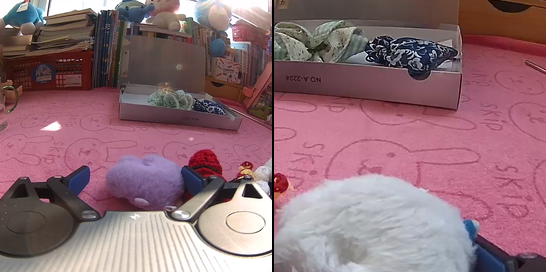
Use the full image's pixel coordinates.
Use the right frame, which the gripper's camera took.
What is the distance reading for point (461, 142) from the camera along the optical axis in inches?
9.96

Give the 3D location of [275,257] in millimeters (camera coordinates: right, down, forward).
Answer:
(-46, 42, 104)

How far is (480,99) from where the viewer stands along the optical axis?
0.328m

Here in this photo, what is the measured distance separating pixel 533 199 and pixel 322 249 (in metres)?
0.144

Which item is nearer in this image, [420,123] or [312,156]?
[312,156]

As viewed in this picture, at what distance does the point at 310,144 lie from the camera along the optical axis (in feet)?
0.769

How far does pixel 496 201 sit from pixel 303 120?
0.542 ft

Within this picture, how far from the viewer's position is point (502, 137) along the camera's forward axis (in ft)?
0.867

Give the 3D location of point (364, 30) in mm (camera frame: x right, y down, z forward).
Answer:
(-65, -160, 484)

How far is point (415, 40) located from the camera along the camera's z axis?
1.198 ft

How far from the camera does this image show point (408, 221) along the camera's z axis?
4.35 inches

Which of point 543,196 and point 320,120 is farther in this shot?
point 320,120

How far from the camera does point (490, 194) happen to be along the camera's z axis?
20.1 centimetres

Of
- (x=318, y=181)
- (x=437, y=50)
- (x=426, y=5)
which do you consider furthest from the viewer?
(x=426, y=5)

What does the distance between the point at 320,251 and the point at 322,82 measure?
227 millimetres

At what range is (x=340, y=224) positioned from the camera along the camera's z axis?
10.9 cm

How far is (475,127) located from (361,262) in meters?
0.195
